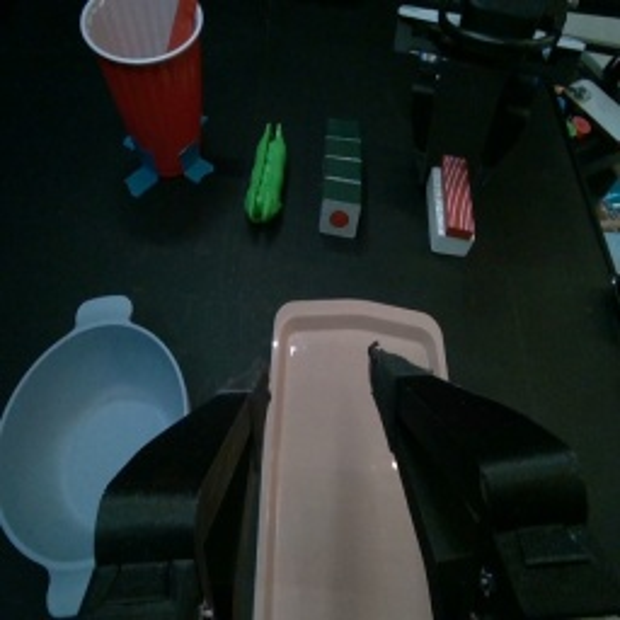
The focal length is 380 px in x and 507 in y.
> Is there a grey bowl in view?
Yes
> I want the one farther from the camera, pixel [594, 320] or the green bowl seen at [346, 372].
I can't tell, because I don't see any green bowl.
> Which would the camera see as farther away: pixel [318, 333] or pixel [219, 122]?
Pixel [219, 122]
> Please report the distance between the lens and pixel [127, 333]. Round it.
11 inches
